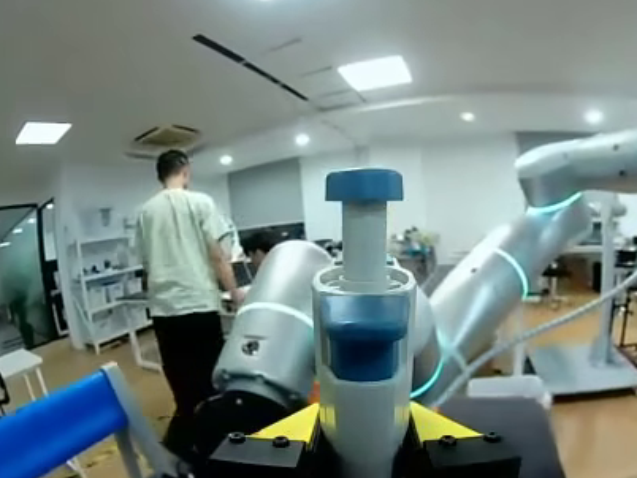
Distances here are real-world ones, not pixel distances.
Question: How far would I have to move to get from pixel (309, 18) to pixel (525, 235) in a straight line? Tell me briefly.
Answer: Looks like 2.22 m.

Question: How far would I have to move to get from pixel (415, 242) to pixel (357, 105) in a straight line? Tell me briefly.
Answer: Looks like 1.82 m.

Question: How far would I have to move to get from pixel (94, 239) to pixel (420, 185) in a straight line? Tell me briefly.
Answer: Looks like 4.90 m.

